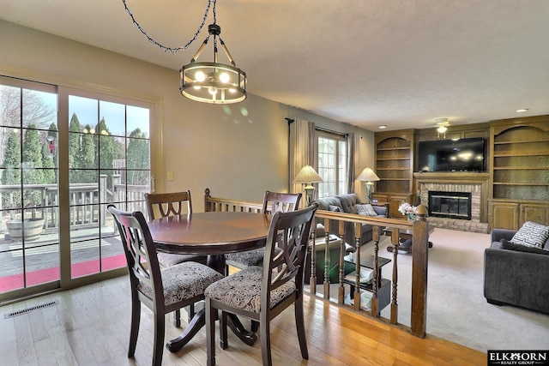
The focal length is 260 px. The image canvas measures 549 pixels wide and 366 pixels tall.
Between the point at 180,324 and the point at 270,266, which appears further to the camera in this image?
the point at 180,324

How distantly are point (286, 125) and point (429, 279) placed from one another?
3252 mm

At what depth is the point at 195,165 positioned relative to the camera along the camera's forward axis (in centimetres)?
352

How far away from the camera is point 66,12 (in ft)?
7.02

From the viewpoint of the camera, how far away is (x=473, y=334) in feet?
7.31

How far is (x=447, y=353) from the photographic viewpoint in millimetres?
1687

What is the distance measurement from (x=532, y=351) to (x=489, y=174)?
539 cm

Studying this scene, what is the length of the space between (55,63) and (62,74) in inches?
4.2

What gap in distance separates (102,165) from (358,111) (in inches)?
175

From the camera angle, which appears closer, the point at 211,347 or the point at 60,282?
the point at 211,347

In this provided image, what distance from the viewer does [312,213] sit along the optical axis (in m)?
1.55

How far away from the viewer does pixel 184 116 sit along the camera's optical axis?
342 centimetres

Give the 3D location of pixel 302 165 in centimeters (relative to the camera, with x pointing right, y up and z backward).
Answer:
(54, 33, -507)

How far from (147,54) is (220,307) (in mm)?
2725

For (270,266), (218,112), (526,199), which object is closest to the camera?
(270,266)

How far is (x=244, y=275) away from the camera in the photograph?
168cm

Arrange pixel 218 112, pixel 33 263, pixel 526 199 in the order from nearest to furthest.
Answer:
1. pixel 33 263
2. pixel 218 112
3. pixel 526 199

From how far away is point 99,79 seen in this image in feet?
9.01

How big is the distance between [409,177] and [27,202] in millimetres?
7852

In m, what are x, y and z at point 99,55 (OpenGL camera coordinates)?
(-1.83, 1.33, -2.75)

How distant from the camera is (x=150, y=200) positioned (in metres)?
2.47

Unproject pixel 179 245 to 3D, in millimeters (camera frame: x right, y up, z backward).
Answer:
(-522, -345, -1455)

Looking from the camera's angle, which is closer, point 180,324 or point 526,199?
point 180,324
